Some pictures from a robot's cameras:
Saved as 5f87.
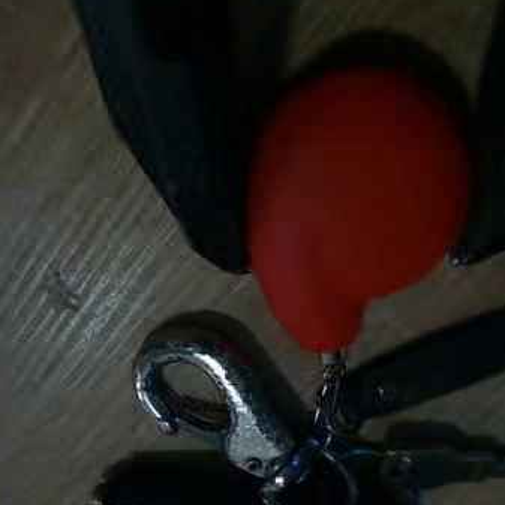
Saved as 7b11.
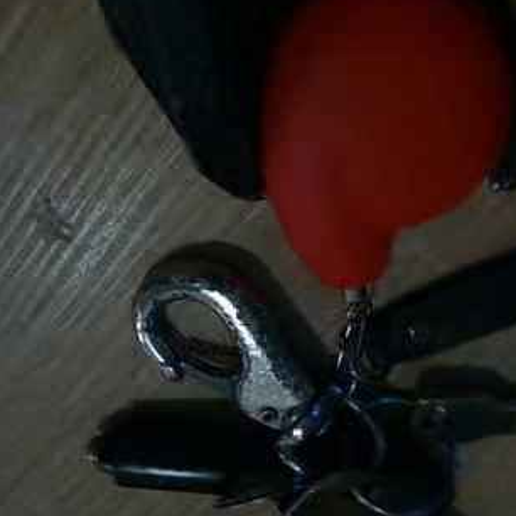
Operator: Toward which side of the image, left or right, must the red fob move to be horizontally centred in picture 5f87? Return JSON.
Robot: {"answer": "left"}
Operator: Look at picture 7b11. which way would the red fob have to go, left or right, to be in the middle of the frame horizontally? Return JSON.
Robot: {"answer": "left"}
